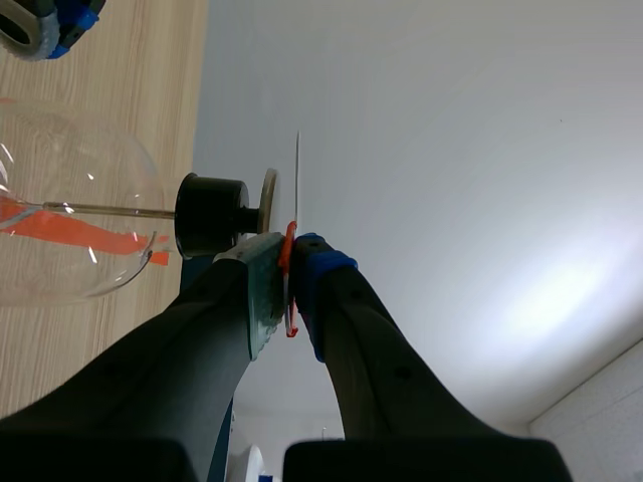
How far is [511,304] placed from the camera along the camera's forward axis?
1.638 metres

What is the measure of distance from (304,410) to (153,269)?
242.7cm

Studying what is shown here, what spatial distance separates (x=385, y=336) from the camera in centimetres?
7.6

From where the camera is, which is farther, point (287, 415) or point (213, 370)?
point (287, 415)

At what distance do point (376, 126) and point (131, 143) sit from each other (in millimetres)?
780

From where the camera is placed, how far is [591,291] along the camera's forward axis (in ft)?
5.112

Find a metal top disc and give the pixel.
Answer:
[269,204]

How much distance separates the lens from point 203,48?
1.889 feet

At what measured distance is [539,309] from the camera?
1.659 m

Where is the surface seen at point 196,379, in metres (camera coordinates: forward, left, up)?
(0.074, 0.025, -0.027)

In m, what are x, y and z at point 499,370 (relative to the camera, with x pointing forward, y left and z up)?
(2.082, -0.918, -0.703)

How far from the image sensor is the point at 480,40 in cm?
88.9

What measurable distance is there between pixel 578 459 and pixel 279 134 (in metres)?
2.422

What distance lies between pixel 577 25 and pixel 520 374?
1806mm

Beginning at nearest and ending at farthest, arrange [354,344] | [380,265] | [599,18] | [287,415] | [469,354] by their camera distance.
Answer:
1. [354,344]
2. [599,18]
3. [380,265]
4. [469,354]
5. [287,415]

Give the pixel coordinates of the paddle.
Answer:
(296,195)

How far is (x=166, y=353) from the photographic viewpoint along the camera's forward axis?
0.068 m

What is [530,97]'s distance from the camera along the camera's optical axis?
991 millimetres

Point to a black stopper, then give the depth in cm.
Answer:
(212, 215), 16.9 cm

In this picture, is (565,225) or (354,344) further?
(565,225)
